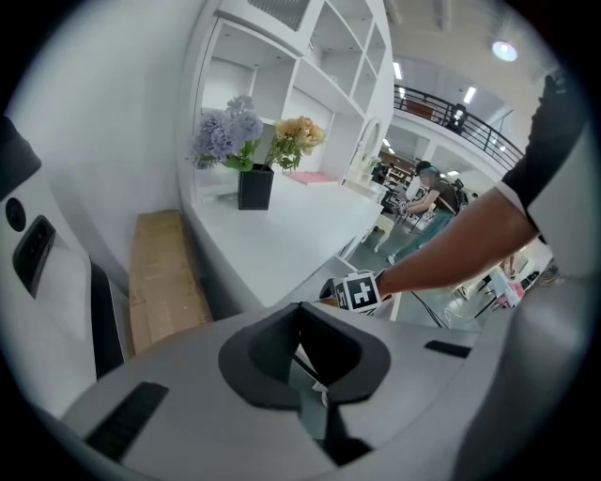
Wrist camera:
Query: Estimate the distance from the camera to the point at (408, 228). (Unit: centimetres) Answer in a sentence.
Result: It's roughly 315.3 cm from the lens.
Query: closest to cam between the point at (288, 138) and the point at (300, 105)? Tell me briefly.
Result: The point at (288, 138).
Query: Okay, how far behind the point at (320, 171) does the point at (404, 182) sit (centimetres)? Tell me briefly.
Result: 234.5 cm.
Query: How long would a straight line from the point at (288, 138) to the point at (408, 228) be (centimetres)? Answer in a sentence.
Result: I get 405.7 cm.
